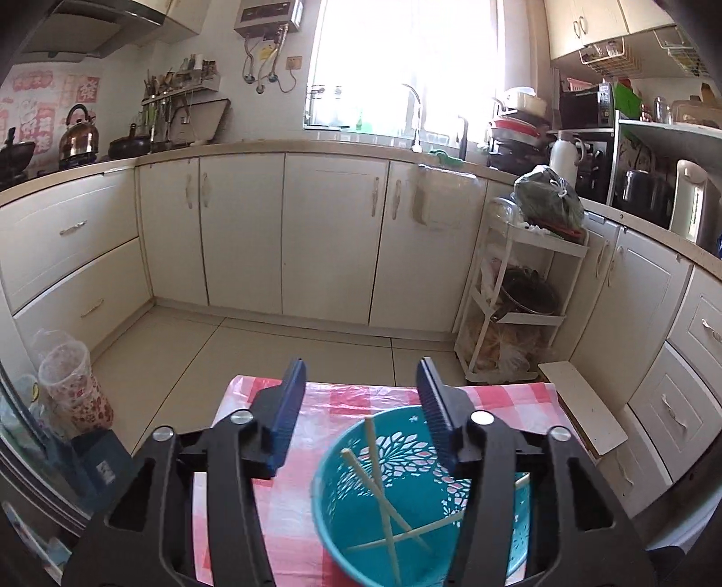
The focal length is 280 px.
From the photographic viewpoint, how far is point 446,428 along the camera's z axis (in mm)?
74

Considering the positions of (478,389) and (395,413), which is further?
(478,389)

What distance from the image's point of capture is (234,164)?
0.880m

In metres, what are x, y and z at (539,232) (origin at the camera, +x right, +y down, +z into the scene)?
(0.537, -0.181, 0.687)

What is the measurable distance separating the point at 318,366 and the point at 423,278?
529 millimetres

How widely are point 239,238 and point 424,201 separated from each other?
27.80 inches

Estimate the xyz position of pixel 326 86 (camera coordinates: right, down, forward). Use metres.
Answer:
(-0.183, -1.137, 1.210)

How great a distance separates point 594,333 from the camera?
683 mm

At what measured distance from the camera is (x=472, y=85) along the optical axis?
1.168m

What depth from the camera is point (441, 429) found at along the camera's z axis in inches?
3.09

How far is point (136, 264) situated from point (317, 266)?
0.894 m

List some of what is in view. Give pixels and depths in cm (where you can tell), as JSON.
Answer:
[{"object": "teal basket", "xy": [343, 519]}, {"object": "white rack", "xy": [515, 316], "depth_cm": 81.7}]

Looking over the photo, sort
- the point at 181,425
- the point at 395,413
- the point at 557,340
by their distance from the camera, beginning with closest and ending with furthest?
1. the point at 395,413
2. the point at 181,425
3. the point at 557,340

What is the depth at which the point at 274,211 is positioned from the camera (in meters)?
0.963

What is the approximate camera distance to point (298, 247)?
1024 millimetres

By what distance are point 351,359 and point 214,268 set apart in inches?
27.35

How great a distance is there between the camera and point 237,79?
1.112 metres

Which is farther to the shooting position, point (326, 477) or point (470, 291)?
point (470, 291)
